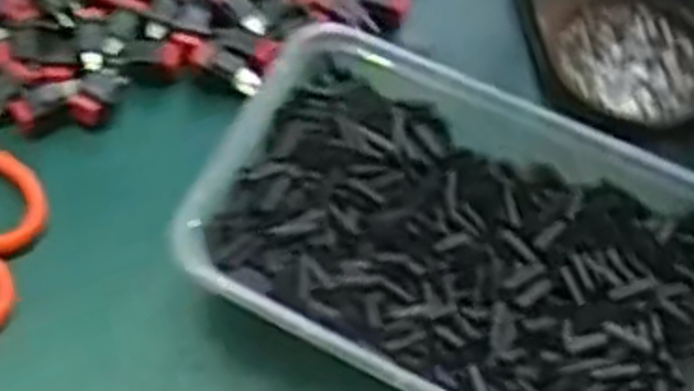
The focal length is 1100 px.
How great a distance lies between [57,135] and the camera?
39.2cm

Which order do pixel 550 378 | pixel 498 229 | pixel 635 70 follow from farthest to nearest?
1. pixel 635 70
2. pixel 498 229
3. pixel 550 378

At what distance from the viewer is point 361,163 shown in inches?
14.70

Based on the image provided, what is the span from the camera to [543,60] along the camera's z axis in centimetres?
44.1

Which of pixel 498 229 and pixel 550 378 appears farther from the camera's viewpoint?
pixel 498 229

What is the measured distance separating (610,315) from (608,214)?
0.122 feet

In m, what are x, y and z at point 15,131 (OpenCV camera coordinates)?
(-0.121, -0.023, 0.389)

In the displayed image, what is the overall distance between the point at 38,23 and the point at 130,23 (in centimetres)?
3.5

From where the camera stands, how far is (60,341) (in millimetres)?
350

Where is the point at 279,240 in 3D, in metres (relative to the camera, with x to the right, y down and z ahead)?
(-0.021, 0.014, 0.348)

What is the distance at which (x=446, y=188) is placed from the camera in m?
0.382

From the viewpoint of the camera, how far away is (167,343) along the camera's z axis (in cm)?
35.9

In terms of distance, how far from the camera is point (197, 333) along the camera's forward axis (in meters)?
0.363

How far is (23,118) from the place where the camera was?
0.383 m

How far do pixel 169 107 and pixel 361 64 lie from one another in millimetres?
76

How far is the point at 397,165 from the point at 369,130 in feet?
0.050

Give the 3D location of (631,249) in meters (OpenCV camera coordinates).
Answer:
(0.089, 0.017, 0.367)

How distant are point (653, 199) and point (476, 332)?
7.4 centimetres

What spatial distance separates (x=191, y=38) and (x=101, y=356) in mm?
127

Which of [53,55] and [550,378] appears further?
[53,55]

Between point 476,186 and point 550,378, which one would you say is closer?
point 550,378

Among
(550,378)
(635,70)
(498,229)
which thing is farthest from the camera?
(635,70)

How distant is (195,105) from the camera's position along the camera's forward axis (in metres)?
0.413
